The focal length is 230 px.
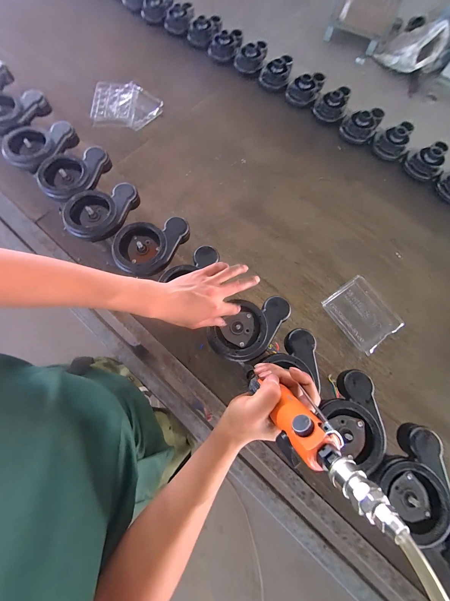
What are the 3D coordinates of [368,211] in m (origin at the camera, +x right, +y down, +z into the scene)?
(0.486, -0.300, 0.776)

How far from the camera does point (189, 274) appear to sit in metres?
0.38

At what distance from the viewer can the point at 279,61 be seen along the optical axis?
0.88 m

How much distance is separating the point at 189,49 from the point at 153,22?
19.9 centimetres

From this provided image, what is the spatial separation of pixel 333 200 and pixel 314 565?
5.827 feet

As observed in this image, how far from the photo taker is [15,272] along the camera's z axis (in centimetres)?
27.3

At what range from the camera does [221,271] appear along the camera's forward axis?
1.245 feet

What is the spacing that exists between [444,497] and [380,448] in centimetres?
10.5

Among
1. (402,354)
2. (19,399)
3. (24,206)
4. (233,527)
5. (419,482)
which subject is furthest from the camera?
(233,527)

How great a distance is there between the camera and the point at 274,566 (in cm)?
121.2

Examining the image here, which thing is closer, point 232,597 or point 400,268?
point 400,268

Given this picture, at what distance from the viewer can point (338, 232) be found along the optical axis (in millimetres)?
749

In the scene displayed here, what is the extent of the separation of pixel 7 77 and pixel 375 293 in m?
1.24

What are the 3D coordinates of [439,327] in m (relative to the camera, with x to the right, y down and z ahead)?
(0.618, 0.078, 0.664)

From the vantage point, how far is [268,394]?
250 mm

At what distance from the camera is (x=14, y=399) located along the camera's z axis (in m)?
0.27

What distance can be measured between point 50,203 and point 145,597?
2.924 feet

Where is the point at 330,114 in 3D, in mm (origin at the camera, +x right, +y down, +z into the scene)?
(392, -690, 857)

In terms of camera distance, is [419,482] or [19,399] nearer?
[19,399]

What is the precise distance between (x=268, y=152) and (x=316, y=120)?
274 millimetres

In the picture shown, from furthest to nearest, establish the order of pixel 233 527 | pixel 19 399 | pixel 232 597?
1. pixel 233 527
2. pixel 232 597
3. pixel 19 399

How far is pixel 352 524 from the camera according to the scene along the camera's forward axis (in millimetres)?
503

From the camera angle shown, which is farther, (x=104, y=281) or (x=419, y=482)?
(x=419, y=482)
